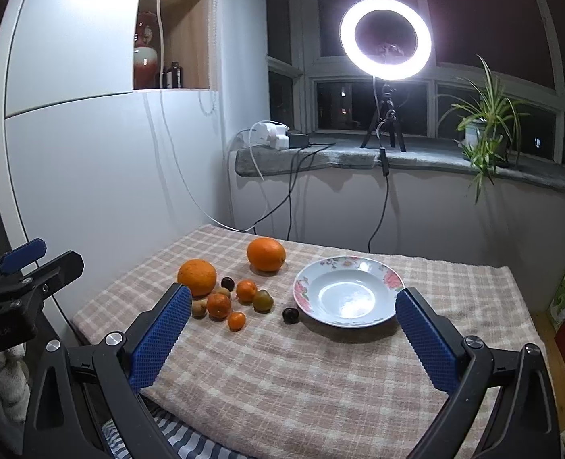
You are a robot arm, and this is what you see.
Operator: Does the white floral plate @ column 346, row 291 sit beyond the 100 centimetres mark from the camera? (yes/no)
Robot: No.
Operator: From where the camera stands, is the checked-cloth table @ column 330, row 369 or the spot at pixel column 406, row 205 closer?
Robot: Looks like the checked-cloth table @ column 330, row 369.
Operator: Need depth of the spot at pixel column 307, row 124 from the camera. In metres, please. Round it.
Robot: I'd estimate 1.31 metres.
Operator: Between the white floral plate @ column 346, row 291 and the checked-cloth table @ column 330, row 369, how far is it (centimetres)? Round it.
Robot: I'd say 16 centimetres.
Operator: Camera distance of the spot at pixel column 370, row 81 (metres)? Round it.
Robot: The depth is 1.10 metres.
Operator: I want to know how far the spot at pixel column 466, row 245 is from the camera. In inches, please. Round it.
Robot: It's roughly 21 inches from the lens.
